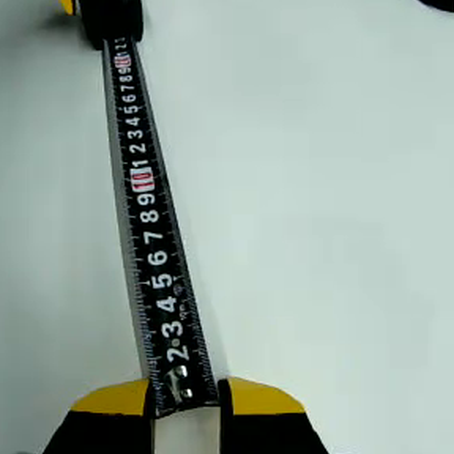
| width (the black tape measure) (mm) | 25 |
